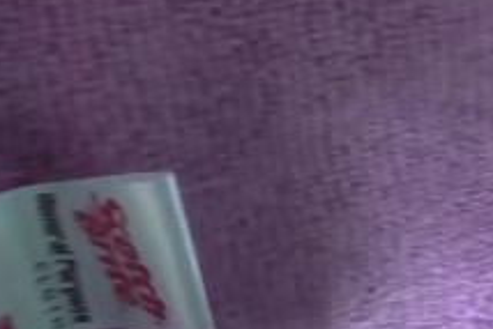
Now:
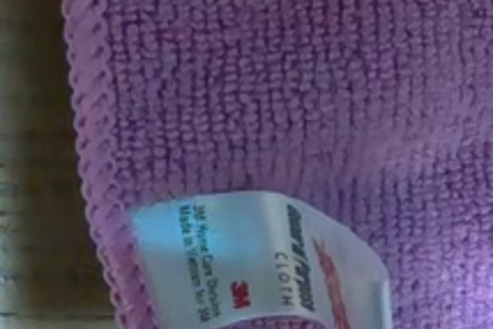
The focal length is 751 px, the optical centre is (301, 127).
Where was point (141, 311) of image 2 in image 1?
moved
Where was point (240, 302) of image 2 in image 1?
moved
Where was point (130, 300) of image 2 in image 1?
moved
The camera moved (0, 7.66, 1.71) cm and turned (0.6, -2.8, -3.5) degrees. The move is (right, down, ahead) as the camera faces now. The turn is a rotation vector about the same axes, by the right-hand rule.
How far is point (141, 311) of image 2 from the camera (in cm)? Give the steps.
In image 1: it moved, so can't triangulate
Depth ≈ 9.4 cm
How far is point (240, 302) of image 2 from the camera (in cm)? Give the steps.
In image 1: it moved, so can't triangulate
Depth ≈ 9.7 cm
